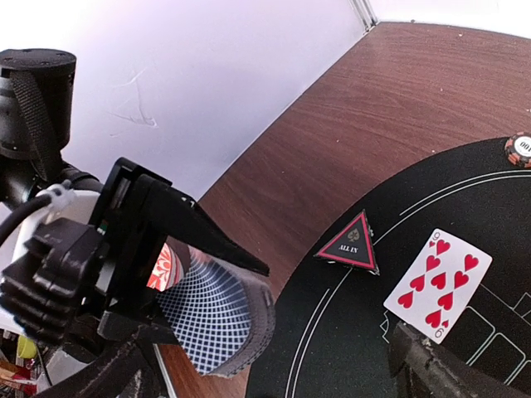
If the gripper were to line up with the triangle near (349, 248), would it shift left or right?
It's right for the triangle near (349, 248).
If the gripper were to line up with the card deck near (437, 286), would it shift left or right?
It's right for the card deck near (437, 286).
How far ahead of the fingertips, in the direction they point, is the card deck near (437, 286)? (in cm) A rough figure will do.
About 9 cm, forward only.
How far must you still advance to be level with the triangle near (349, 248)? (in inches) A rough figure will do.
Looks like 6 in.
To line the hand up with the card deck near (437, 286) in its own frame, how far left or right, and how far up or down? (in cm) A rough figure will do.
Shift 14 cm to the right and 6 cm down.
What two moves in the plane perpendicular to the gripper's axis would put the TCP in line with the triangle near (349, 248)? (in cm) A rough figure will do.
The in-plane displacement from the gripper axis to the triangle near (349, 248) amounts to 7 cm to the right and 6 cm down.
